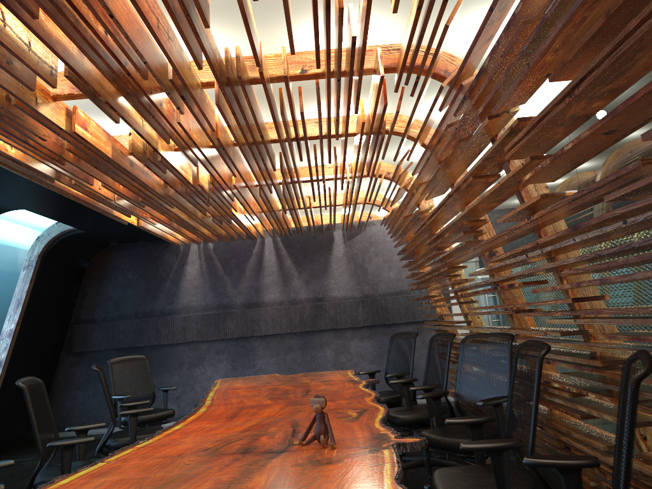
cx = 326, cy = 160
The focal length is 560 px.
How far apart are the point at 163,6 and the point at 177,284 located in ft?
22.6

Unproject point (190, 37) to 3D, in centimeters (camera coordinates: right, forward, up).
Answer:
(-74, 302, 67)

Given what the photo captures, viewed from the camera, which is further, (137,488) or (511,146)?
(511,146)

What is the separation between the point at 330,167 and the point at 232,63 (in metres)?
3.36

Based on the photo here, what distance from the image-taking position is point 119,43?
2.92 metres

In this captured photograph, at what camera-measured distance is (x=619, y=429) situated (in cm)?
208

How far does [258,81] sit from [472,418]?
2546 mm

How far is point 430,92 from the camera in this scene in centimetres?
565

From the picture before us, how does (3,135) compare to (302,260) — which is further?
(302,260)

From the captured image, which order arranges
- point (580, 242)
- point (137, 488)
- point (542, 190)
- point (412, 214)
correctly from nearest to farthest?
1. point (137, 488)
2. point (580, 242)
3. point (542, 190)
4. point (412, 214)

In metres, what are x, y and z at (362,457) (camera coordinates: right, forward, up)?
(0.17, 2.55, -1.36)

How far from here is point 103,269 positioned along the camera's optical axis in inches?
385

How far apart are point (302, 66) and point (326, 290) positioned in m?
6.44

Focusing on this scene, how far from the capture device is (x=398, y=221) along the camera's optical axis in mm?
7599

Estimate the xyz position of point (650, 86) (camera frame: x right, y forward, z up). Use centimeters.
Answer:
(108, 186, 25)

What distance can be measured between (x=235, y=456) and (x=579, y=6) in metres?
2.59

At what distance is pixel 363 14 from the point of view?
2972 mm

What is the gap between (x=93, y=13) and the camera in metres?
2.64

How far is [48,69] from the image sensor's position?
3.28 metres

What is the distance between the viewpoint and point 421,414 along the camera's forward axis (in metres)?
4.89

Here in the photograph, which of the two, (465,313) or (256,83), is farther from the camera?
(465,313)

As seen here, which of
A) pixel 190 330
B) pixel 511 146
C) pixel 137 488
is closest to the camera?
pixel 137 488

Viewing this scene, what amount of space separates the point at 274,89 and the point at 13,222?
696 cm
